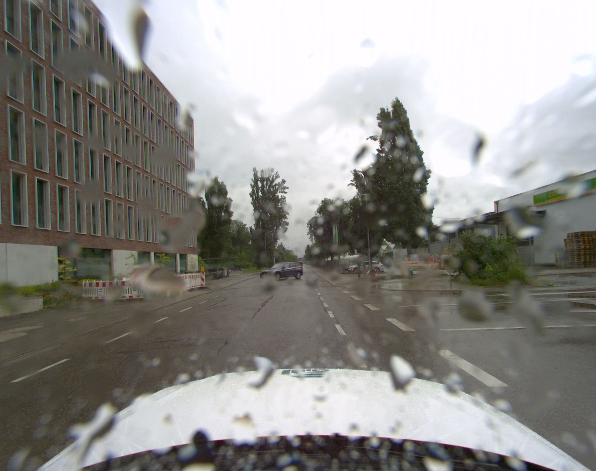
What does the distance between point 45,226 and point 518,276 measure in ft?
85.5

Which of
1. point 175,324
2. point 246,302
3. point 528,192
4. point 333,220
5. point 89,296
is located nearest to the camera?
point 175,324

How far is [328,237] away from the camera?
48973 mm

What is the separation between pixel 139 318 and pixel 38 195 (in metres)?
14.6

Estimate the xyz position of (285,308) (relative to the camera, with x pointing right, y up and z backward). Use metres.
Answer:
(-0.39, -2.24, -8.81)

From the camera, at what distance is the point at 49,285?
14.7m

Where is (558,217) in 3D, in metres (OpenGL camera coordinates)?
(25.41, 1.63, -28.31)

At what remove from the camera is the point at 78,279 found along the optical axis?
57.2 feet

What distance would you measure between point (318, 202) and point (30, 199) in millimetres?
39351

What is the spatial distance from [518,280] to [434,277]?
5.53 m

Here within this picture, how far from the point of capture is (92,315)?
32.6 ft

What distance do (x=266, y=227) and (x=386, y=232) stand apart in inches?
2295

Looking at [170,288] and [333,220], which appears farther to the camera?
[333,220]

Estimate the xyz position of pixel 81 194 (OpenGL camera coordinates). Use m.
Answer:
(-14.92, 2.68, -20.55)

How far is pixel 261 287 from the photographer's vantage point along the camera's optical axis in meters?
16.4

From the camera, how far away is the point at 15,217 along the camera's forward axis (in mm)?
16262

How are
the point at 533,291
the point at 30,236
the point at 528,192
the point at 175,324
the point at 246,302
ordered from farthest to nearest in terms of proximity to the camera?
1. the point at 528,192
2. the point at 30,236
3. the point at 533,291
4. the point at 246,302
5. the point at 175,324

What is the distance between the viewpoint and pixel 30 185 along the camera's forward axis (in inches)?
666

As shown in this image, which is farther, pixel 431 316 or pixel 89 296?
pixel 89 296

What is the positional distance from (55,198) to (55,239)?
2.54 m

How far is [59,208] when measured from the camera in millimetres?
19066

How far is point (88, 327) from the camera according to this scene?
26.1 feet

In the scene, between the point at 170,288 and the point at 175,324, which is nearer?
the point at 175,324
